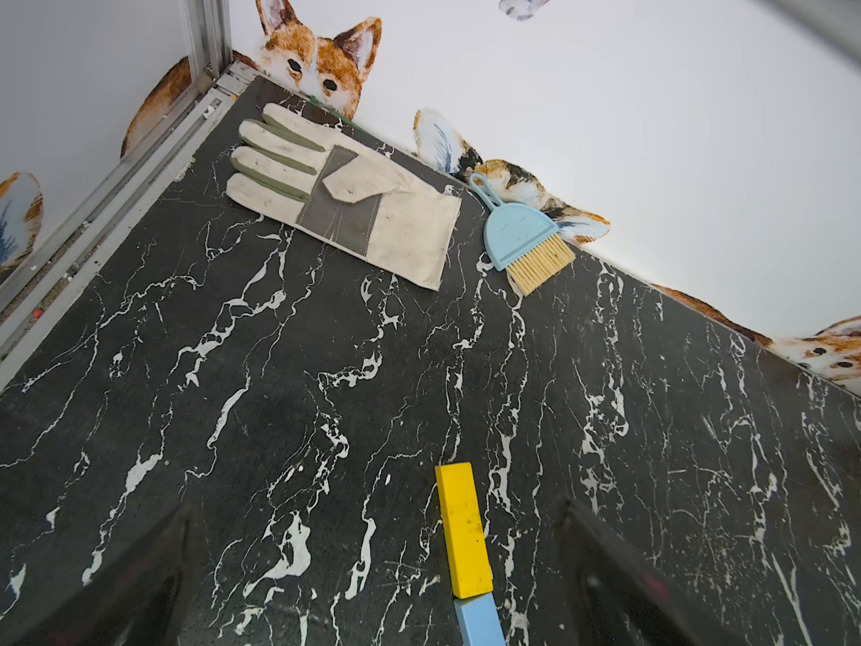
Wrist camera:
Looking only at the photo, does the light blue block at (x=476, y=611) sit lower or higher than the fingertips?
lower
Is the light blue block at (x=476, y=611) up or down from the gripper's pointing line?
down
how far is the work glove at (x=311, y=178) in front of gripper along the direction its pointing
~13.8 inches
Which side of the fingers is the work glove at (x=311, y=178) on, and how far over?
left 3.0 inches
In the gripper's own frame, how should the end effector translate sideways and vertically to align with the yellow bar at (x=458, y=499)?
right 2.6 inches, then down 7.0 inches
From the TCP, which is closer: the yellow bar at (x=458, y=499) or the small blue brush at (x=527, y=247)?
the yellow bar
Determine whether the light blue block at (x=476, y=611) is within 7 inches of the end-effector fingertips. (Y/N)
N
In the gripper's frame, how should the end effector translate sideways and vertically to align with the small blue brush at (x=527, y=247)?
right 7.1 inches, then down 1.7 inches
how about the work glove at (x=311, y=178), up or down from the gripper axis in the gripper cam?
up
